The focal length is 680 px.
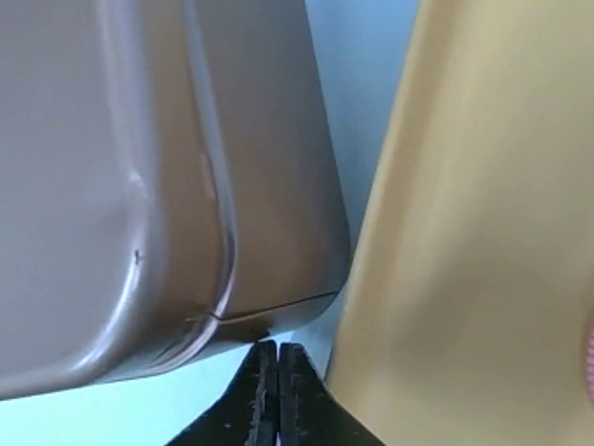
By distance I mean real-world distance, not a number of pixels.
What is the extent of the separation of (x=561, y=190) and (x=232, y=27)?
69 mm

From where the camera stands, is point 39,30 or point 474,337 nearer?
point 39,30

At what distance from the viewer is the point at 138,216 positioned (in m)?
0.095

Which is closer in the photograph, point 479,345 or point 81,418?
point 479,345

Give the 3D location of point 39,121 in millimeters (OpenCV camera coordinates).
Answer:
(-39, -15, 103)

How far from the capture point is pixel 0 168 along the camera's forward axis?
0.106 metres

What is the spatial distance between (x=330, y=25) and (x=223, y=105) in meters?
0.055

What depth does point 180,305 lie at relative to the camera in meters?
0.099

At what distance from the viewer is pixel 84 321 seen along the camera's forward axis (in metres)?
0.098

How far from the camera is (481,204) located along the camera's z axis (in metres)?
0.139

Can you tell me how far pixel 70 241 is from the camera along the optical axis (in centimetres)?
10.0

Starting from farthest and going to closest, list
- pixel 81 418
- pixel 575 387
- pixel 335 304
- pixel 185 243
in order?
pixel 81 418
pixel 335 304
pixel 575 387
pixel 185 243

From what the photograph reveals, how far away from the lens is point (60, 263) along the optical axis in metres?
0.100

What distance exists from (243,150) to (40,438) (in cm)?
12.5

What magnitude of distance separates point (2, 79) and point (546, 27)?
0.327 feet

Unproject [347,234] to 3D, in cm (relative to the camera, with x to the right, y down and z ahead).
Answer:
(1.1, 0.3, 15.6)

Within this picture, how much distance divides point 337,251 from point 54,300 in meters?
0.066

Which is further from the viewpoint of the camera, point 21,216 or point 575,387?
point 575,387

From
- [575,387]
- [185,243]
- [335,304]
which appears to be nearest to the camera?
[185,243]

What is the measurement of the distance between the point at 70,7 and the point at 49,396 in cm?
12.6

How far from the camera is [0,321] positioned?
105 millimetres

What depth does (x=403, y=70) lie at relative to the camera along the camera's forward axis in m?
0.141

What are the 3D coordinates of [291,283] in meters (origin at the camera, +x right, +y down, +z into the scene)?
(-0.001, 0.011, 0.127)
